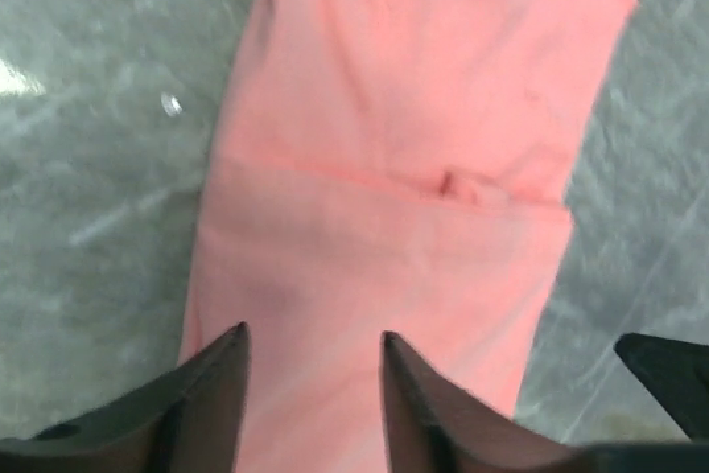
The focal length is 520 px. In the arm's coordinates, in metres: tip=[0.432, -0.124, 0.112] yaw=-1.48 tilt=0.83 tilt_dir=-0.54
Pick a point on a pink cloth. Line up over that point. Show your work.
Pink cloth: at (411, 97)
Going straight down, the gripper lands at: (213, 280)
Error right in the picture ≈ 0.108 m
Error up in the picture ≈ 0.081 m
Picture right, in the arm's axes = (cos(yaw), sin(yaw)) = (cos(-1.48), sin(-1.48)) = (0.091, -0.996)
Picture up, in the arm's axes = (-sin(yaw), cos(yaw)) = (0.996, 0.091)
Move = error right * picture right + error up * picture up = 0.108 * (0.091, -0.996) + 0.081 * (0.996, 0.091) = (0.091, -0.100) m
Target = tip + move = (0.432, -0.124) + (0.091, -0.100) = (0.523, -0.224) m
Distance to move = sqrt(0.091^2 + (-0.100)^2) = 0.135 m
Lined up before moving (within 0.02 m)? 0.135 >= 0.02, so no
